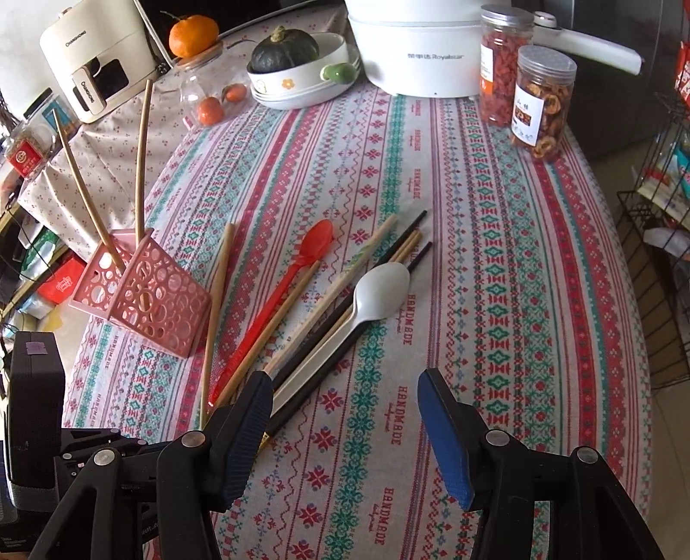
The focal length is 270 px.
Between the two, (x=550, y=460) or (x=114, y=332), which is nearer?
(x=550, y=460)

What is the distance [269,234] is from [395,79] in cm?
26.7

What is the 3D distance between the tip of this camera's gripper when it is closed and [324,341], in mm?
111

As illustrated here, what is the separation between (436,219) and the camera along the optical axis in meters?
0.275

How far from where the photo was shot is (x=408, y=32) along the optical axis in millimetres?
269

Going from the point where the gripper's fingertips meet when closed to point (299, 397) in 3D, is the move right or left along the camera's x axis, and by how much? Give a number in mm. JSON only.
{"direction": "left", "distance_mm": 35}

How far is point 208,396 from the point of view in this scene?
0.779ft

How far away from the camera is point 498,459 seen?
0.068 meters

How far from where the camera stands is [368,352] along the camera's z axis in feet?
0.756

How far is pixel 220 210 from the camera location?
1.126 feet

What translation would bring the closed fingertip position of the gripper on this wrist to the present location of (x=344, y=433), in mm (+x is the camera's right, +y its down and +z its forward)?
(-2, 63, 75)

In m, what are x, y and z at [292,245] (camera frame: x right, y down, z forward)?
(-0.050, -0.042, 0.294)

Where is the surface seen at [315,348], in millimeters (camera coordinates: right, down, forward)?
(-23, 44, 237)

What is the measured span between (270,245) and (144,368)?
0.181m

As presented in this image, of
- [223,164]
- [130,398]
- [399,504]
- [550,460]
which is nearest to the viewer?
[550,460]

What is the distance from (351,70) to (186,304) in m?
0.335

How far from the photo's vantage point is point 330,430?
207mm

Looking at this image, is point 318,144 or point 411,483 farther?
point 318,144

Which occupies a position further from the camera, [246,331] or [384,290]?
[246,331]

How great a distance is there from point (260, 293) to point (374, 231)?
0.384 ft

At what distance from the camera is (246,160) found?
0.381m

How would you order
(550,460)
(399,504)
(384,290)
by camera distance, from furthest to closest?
(384,290)
(399,504)
(550,460)

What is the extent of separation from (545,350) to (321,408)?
171 mm

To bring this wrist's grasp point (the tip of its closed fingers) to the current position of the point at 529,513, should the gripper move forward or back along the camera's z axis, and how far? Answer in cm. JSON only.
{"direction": "back", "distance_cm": 8.0}

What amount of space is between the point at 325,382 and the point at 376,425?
50 mm

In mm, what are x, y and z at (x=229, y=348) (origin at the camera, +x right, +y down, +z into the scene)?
(-99, 50, 255)

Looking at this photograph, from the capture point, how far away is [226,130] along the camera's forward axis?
43.4 cm
